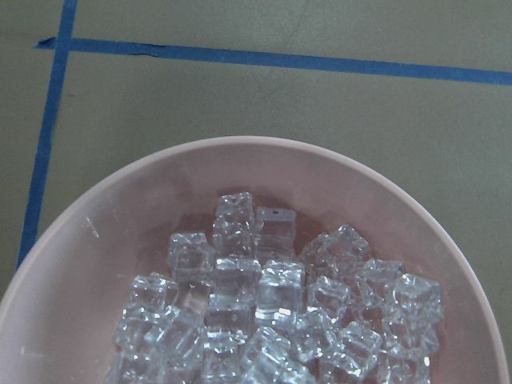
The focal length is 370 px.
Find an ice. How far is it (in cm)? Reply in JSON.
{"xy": [190, 259], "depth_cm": 21.0}
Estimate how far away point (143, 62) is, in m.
0.264
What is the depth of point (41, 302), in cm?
15.6
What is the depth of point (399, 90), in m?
0.266
